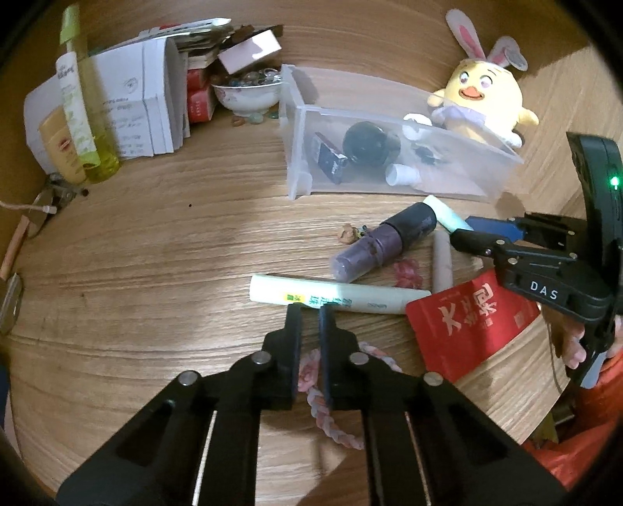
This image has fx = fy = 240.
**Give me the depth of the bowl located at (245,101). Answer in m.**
0.240

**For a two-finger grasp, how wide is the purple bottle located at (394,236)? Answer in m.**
0.023

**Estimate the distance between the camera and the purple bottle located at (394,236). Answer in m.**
0.146

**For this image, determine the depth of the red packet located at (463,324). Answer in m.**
0.119

